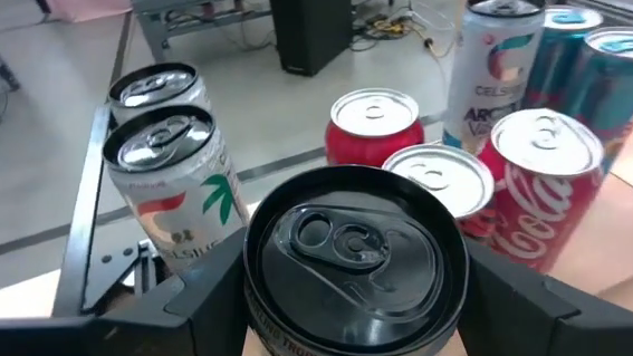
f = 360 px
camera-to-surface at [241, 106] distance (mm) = 2204
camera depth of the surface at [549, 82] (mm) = 283
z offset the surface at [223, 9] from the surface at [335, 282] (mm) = 2851
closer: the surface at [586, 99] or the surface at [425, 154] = surface at [425, 154]
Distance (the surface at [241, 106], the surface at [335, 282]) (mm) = 2220
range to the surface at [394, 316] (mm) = 77
